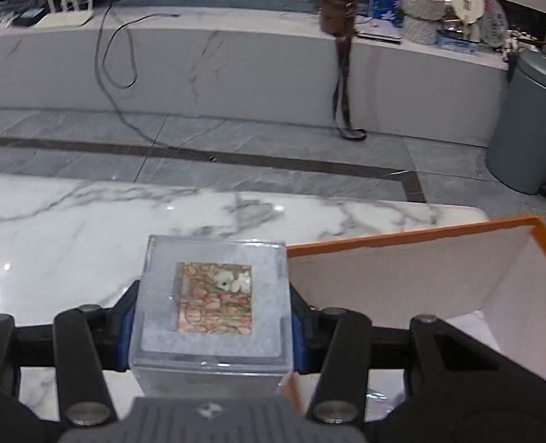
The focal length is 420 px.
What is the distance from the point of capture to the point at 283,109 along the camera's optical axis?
50.90 inches

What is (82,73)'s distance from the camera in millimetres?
1221

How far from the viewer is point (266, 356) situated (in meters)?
0.107

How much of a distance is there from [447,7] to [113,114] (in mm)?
1174

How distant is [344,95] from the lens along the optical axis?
1231 millimetres

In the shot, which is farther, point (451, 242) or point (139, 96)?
point (139, 96)

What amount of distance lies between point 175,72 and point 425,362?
4.217ft

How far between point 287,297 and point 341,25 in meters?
1.186

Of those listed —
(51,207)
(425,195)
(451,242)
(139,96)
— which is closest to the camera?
(451,242)

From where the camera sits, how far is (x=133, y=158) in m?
1.143

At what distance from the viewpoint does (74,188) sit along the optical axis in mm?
419

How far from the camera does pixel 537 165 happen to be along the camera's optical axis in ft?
3.632

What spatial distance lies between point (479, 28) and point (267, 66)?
2.469 ft

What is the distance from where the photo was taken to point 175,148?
3.905ft

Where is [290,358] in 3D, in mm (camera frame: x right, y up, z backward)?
(5, -36, -107)

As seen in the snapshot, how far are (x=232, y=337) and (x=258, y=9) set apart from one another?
143.0 centimetres

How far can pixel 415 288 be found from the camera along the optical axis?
283 millimetres

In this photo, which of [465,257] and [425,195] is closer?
[465,257]

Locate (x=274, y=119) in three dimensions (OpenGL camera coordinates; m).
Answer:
(0.008, 0.323, -1.318)

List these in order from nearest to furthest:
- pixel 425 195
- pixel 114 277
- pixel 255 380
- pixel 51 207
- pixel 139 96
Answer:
pixel 255 380
pixel 114 277
pixel 51 207
pixel 425 195
pixel 139 96

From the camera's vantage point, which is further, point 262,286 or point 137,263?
point 137,263

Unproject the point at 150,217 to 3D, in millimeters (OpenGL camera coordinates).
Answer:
(-118, 3, -397)

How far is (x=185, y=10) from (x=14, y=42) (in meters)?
0.606
